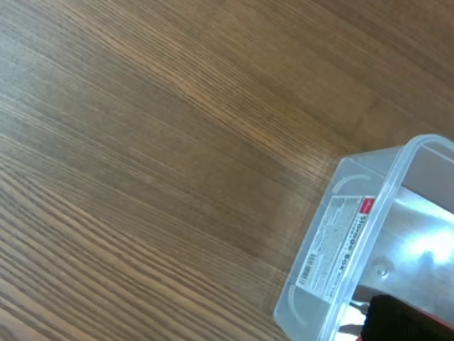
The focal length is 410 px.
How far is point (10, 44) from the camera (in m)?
0.314
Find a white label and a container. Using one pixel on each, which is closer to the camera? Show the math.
White label: at (343, 220), depth ≈ 29.7 cm
Container: at (438, 233), depth ≈ 37.8 cm
Compare the depths: 29.7 < 37.8
Answer: white label
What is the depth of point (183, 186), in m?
0.336
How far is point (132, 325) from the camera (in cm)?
32.9
